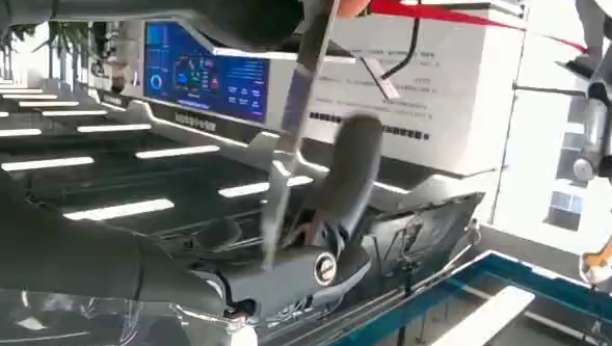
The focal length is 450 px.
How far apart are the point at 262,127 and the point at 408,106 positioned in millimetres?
2721

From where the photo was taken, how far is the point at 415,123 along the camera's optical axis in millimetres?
5646

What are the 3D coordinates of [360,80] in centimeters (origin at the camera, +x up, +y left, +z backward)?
(126.3, -72.4, -612.2)

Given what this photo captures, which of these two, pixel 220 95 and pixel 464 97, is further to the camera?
pixel 220 95

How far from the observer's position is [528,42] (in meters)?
5.673

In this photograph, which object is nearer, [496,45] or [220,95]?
[496,45]

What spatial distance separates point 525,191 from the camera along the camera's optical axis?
6.037 m

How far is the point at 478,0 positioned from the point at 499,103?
4.204ft

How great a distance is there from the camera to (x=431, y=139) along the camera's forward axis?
554.0 cm

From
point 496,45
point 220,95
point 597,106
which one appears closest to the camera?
point 597,106

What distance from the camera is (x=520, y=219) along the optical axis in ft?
20.081

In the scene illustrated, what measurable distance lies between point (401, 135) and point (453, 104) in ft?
2.547

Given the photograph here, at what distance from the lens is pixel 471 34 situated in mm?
5062

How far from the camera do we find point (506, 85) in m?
5.616

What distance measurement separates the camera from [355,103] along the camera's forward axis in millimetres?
6231

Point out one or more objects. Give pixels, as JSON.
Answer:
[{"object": "card", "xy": [301, 104]}]

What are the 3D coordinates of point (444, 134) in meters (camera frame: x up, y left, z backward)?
(0.463, -1.625, -5.426)

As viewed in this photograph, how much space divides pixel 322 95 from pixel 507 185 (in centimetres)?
278.7
